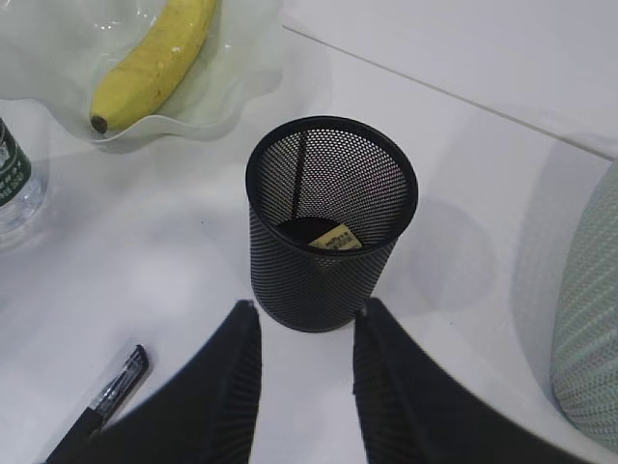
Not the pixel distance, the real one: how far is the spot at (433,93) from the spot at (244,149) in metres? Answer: 0.178
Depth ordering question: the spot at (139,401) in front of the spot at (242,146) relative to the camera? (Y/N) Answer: Y
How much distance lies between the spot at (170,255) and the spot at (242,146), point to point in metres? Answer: 0.106
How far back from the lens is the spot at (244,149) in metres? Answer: 0.365
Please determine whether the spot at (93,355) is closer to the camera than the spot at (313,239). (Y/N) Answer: Y
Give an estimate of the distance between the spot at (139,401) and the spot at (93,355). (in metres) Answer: 0.039
